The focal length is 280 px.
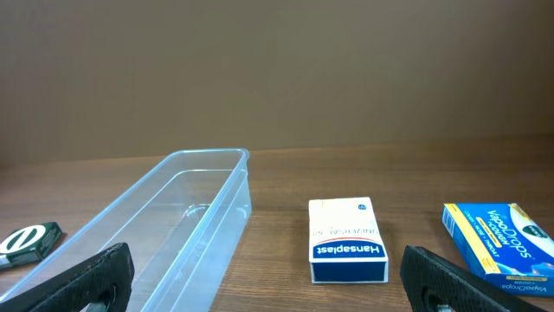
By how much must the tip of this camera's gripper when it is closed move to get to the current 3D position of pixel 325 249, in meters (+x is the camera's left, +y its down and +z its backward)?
(-0.054, 0.065, -0.204)

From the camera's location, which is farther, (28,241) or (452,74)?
(452,74)

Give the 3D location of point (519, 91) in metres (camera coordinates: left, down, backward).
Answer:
(-0.456, -0.118, -0.517)

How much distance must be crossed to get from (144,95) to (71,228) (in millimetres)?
311

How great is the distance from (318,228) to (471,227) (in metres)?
0.169

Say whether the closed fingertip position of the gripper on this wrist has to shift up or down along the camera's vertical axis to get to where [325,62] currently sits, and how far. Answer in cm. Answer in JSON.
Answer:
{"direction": "up", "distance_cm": 21.4}

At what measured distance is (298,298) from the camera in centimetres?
29.1

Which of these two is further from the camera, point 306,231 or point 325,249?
point 306,231

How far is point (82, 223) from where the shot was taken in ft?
1.549

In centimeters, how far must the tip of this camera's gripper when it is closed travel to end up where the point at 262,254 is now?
27.6

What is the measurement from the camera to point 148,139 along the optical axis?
688mm

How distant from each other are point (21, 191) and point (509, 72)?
101.8 cm

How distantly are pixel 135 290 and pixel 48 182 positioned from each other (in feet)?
1.605

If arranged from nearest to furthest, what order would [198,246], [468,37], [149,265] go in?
[198,246] → [149,265] → [468,37]

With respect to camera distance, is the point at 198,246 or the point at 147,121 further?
the point at 147,121

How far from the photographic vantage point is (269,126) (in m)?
0.625

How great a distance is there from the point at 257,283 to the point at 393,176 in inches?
11.64

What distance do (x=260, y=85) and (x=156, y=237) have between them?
0.352m

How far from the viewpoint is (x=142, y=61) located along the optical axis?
0.597 metres

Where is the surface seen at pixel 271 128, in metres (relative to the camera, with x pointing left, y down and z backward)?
(0.007, -0.058, -0.627)

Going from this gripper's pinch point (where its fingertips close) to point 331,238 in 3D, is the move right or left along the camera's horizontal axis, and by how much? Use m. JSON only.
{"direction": "right", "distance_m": 0.063}

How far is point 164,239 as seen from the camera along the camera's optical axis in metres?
0.405

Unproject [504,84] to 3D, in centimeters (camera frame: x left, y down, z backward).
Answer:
(-42.6, -13.1, -51.5)

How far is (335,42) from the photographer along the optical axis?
525 mm

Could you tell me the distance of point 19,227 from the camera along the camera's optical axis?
0.487 m

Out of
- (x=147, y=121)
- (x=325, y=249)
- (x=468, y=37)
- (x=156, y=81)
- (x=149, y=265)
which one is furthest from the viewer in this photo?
(x=147, y=121)

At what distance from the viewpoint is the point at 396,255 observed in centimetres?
32.4
